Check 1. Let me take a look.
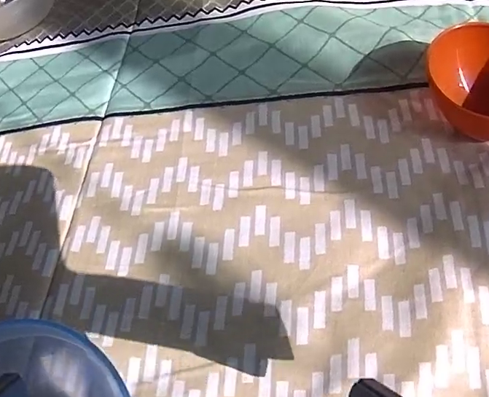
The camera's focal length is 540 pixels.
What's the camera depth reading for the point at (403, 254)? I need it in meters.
0.231
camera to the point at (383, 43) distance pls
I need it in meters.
0.307
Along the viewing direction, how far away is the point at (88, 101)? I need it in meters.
0.333
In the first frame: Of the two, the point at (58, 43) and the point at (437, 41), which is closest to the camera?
point at (437, 41)
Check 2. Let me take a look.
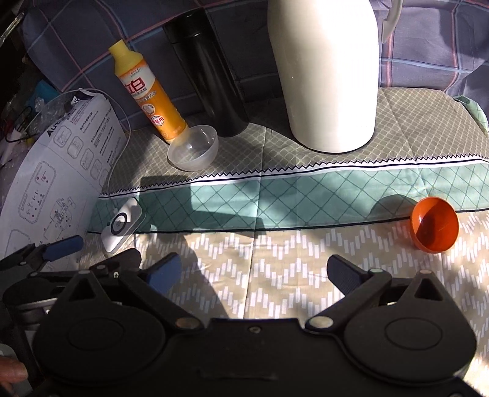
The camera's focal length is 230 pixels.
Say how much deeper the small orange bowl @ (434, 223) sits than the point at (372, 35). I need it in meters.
0.032
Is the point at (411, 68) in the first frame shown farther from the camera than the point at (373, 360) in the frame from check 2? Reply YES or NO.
YES.
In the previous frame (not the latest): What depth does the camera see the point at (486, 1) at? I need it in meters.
0.326
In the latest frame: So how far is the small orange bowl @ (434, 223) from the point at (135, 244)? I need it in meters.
0.433
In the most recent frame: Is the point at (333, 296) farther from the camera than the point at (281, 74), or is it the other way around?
point at (281, 74)
